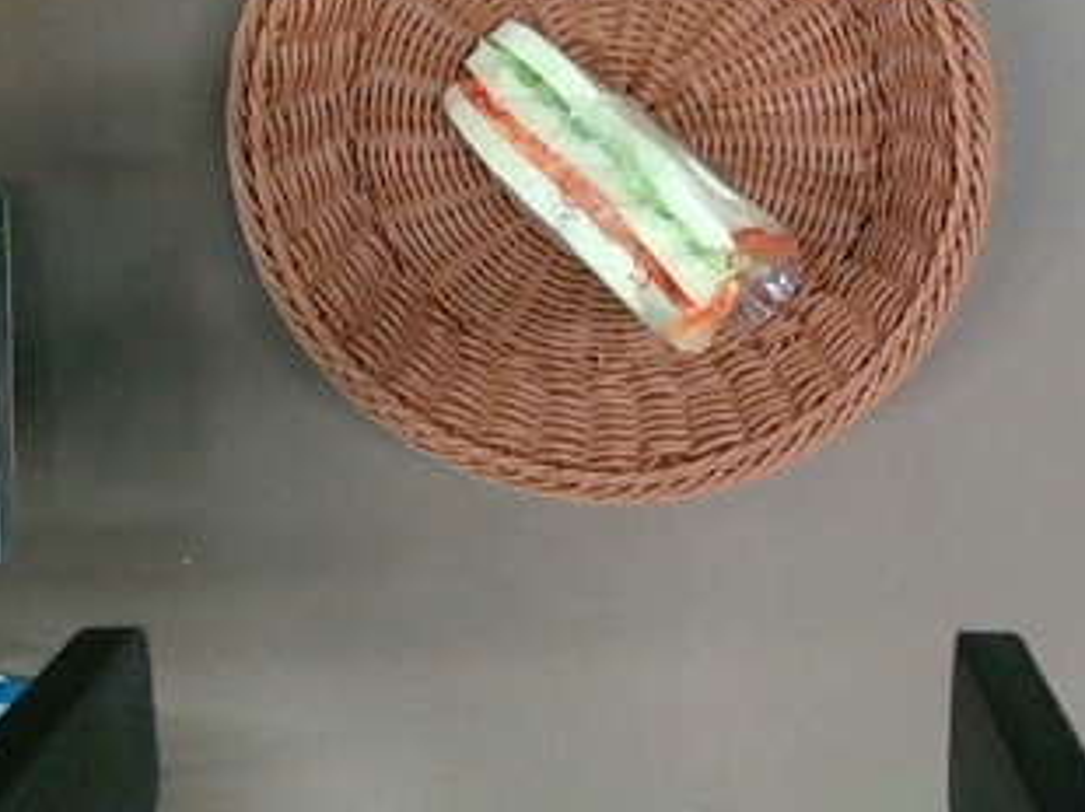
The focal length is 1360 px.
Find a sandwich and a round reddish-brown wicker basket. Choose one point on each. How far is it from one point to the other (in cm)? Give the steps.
Sandwich: at (624, 190), depth ~ 48.3 cm
Round reddish-brown wicker basket: at (337, 22), depth ~ 53.8 cm
Difference in the image plane ~ 13.4 cm
Depth difference = 53.8 - 48.3 = 5.5 cm
Total distance = sqrt(difference in the image plane**2 + depth difference**2) = sqrt(13.4**2 + 5.5**2) = 14.5 cm
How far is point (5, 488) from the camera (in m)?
0.54
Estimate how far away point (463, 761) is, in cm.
66.7
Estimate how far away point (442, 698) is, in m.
0.66
